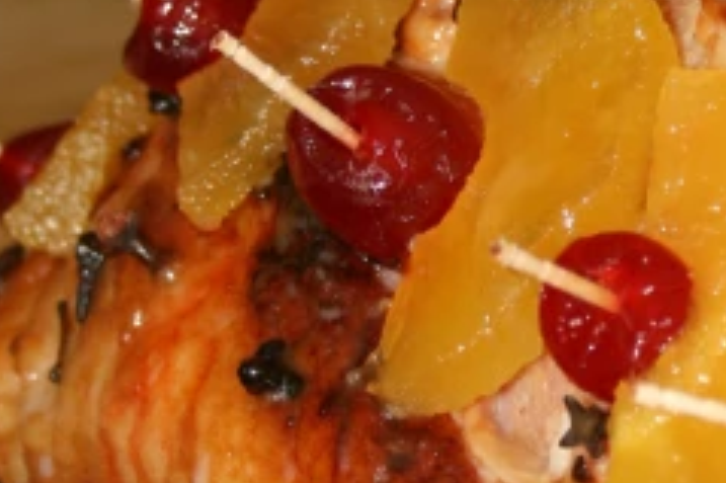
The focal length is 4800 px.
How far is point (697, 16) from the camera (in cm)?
62.3
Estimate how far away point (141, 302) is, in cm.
66.1
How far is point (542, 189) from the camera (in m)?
0.620
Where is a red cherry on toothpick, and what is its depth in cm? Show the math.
Location: (387, 156)
Endpoints: (326, 226), (448, 83)
Size in the image = √((448 − 326)² + (226 − 83)²) = 188 px
Actual size ≈ 2.4 cm
Depth = focal length × actual size ÷ size in the image = 4800 × 2.4 ÷ 188 = 61.3 cm
